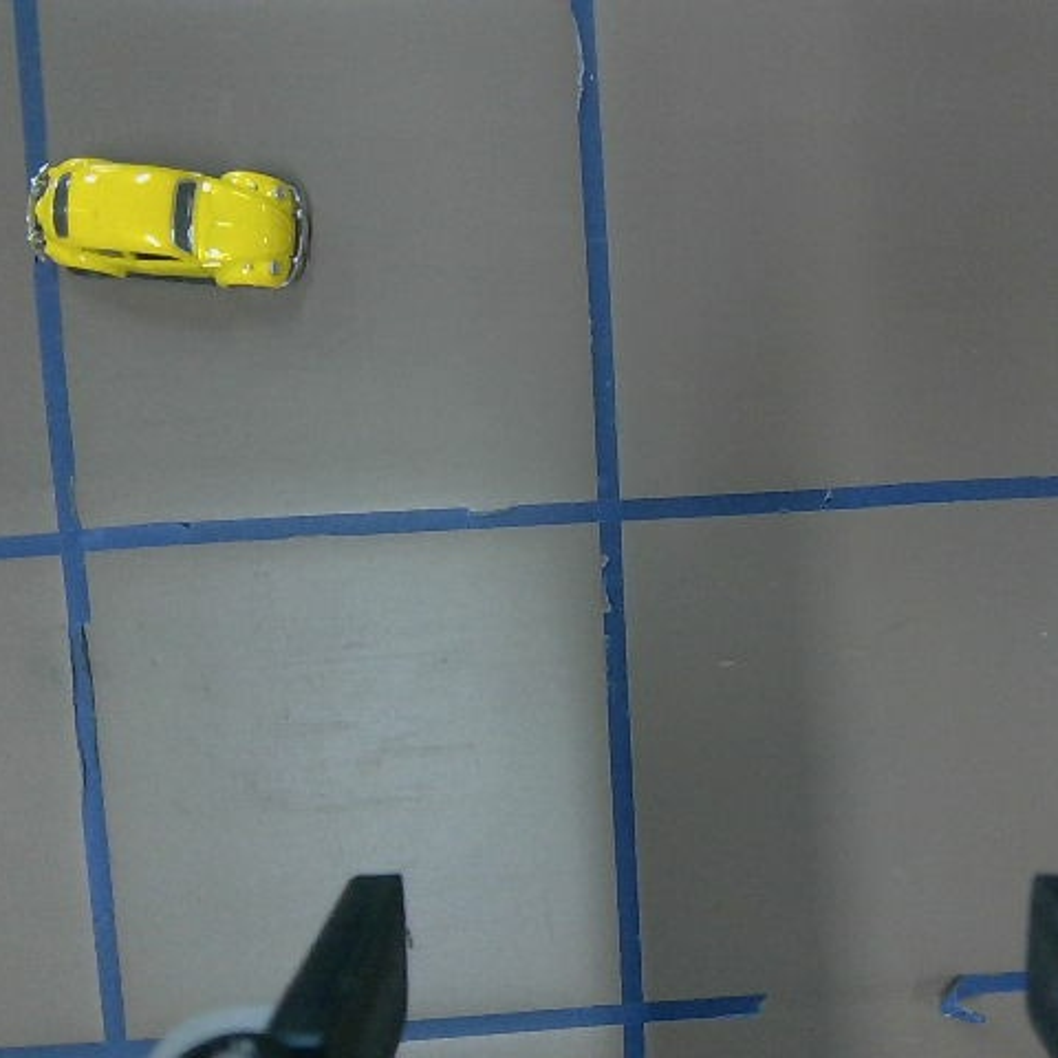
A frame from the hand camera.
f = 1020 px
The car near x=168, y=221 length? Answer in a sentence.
The span of the car near x=168, y=221 along its longest direction is 11.5 centimetres.
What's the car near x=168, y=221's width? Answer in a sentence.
Edge to edge, the car near x=168, y=221 spans 4.6 centimetres.
